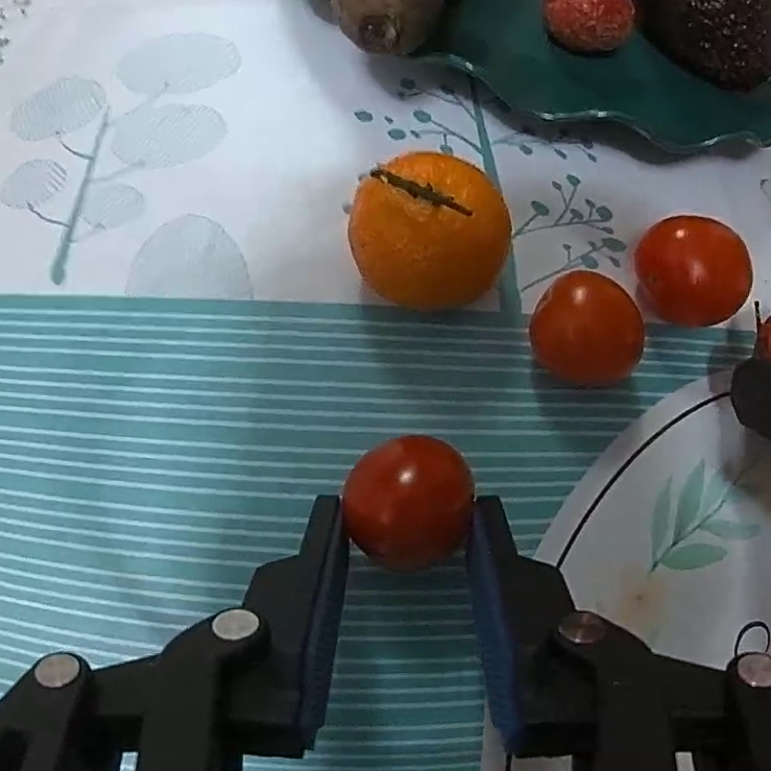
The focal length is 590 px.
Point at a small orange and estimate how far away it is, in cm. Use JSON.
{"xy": [429, 228], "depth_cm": 12.5}
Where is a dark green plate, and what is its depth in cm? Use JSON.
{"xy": [493, 38], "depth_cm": 18.5}
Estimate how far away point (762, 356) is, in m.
0.141
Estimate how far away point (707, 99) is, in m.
0.187
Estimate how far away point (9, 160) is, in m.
0.155
